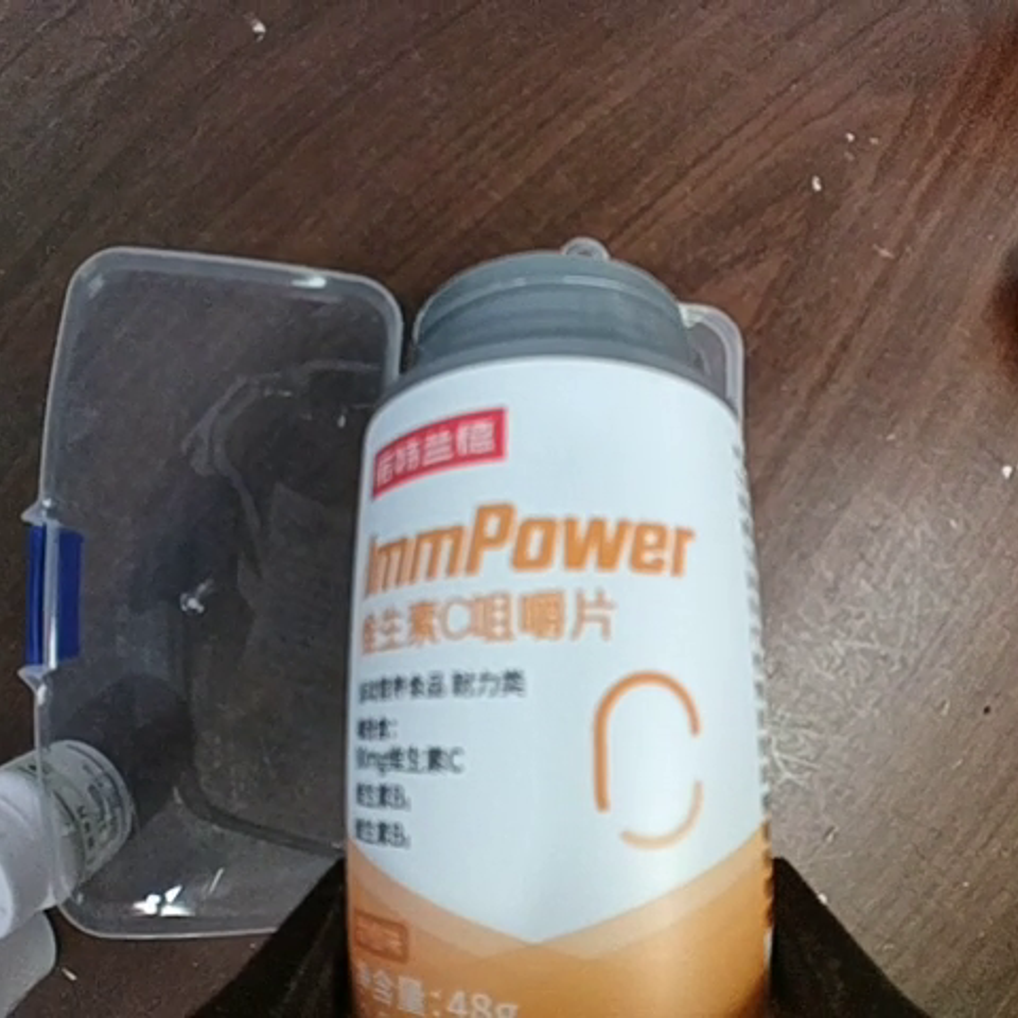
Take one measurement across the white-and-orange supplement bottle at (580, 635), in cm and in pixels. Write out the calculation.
Actual size ≈ 4.5 cm
Opposite edges: (353, 635), (760, 635)
Size in the image = 760 - 353 = 407 px
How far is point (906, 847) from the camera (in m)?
0.158
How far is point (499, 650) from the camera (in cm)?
6.6
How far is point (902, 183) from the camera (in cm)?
16.4
